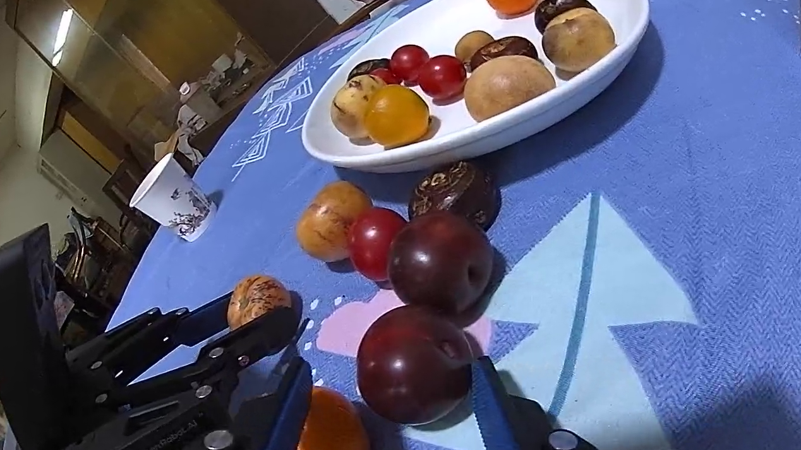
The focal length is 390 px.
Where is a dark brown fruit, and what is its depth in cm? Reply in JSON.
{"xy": [462, 189], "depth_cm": 16.0}
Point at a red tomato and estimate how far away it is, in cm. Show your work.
Position in the image: (371, 234)
Endpoints: (361, 273), (384, 208)
Size in pixels = √((384 - 361)² + (273 - 208)²) = 69 px
Actual size ≈ 3.1 cm
Distance = focal length · actual size / size in pixels = 390 · 3.1 / 69 = 17.5 cm
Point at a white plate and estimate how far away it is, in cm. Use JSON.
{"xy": [434, 26], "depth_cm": 30.8}
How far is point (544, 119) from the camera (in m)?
0.150
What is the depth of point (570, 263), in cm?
13.7
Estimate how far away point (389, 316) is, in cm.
12.7
